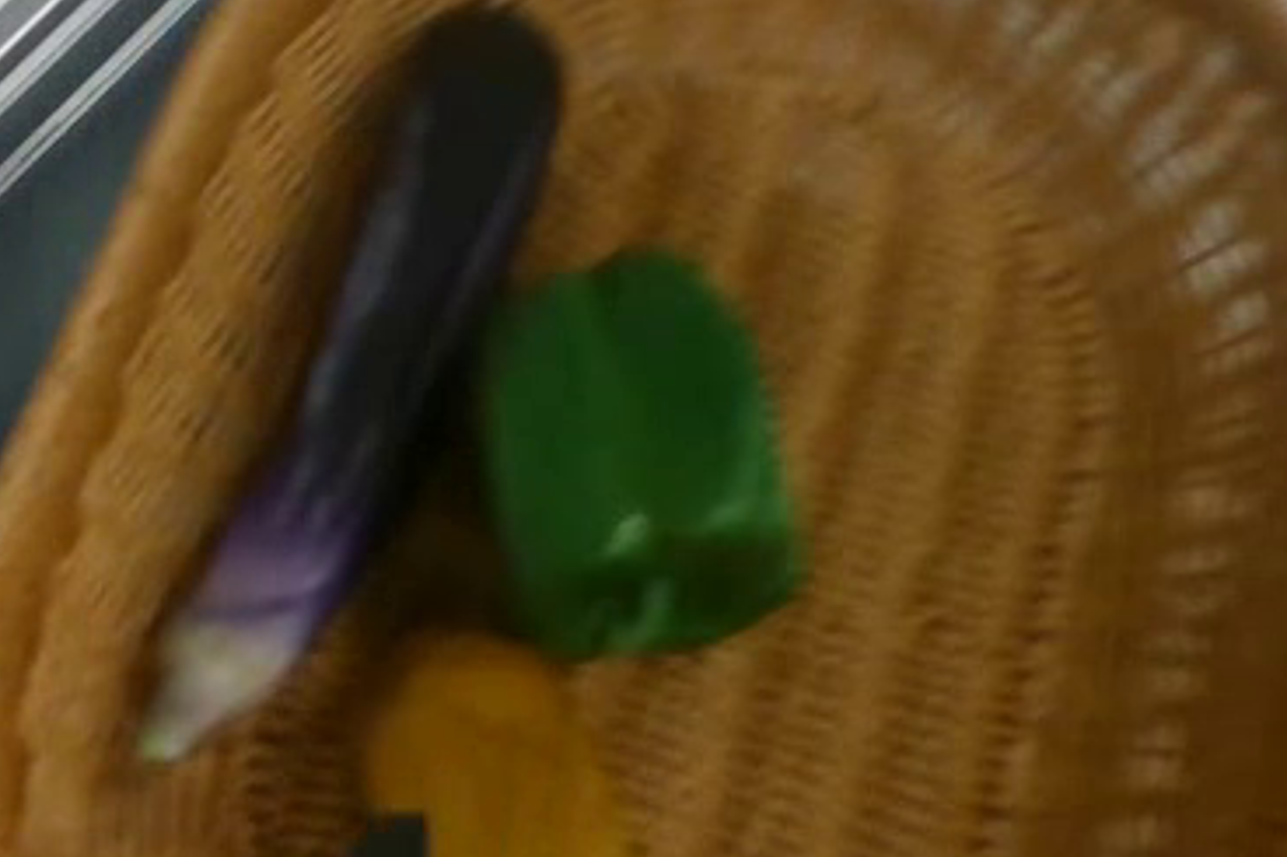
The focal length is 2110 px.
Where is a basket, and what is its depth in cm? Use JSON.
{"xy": [1236, 327], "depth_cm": 46.1}
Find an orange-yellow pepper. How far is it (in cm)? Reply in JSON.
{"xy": [505, 830], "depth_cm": 40.9}
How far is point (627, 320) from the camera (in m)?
0.442
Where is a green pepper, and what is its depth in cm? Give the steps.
Pixel: (624, 463)
Edge pixels: (584, 269), (672, 651)
Size in pixels = √((672 - 584)² + (651 - 269)²) = 392 px
Actual size ≈ 8.4 cm
Distance = focal length · actual size / size in pixels = 2110 · 8.4 / 392 = 45.2 cm
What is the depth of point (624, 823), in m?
0.458
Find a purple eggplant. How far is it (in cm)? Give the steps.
Pixel: (400, 327)
Edge pixels: (217, 726), (522, 23)
Size in pixels = √((522 - 217)² + (726 - 23)²) = 766 px
Actual size ≈ 17.7 cm
Distance = focal length · actual size / size in pixels = 2110 · 17.7 / 766 = 48.8 cm
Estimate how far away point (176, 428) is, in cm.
46.5
